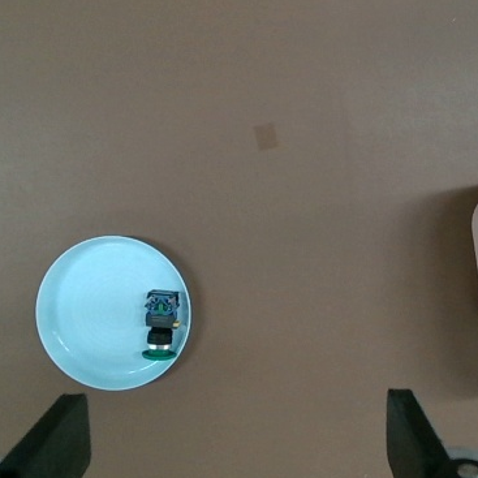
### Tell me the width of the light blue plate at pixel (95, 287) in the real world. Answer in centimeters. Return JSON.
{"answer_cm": 18.2}

